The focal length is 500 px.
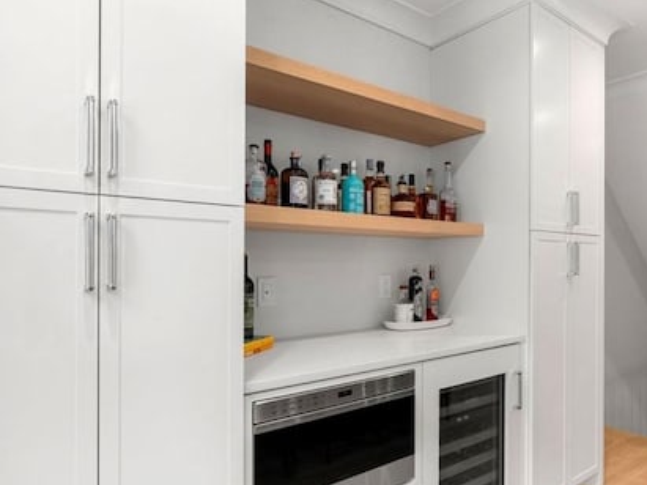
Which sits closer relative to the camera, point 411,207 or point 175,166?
point 175,166

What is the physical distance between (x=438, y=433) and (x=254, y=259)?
1.00 m

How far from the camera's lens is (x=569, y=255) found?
2290 mm

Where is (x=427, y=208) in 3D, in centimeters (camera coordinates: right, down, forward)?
(51, -16, 239)

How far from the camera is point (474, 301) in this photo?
2.38 metres

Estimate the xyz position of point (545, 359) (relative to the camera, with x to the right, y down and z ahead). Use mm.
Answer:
(1025, 541, 2185)

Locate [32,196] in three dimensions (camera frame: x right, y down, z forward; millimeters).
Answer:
(-623, -99, 1191)

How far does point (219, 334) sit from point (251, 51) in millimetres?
912

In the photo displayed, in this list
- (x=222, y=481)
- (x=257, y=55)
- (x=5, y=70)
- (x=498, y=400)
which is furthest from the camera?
(x=498, y=400)

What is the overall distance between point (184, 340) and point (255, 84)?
999 mm

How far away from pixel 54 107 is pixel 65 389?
63 centimetres

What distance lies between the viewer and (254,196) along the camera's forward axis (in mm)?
1906

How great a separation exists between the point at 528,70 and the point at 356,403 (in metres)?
1.62

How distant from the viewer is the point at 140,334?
1304mm

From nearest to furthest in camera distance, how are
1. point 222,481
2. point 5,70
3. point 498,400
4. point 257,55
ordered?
point 5,70
point 222,481
point 257,55
point 498,400

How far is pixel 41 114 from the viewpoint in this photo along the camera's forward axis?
3.96 feet

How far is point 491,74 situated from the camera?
7.61ft

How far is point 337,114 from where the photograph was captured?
7.20 feet

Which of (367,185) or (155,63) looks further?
(367,185)

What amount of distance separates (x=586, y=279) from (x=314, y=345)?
1436mm

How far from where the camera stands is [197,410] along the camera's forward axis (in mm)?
1370

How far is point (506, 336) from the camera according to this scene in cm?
213

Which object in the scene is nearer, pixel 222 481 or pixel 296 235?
pixel 222 481
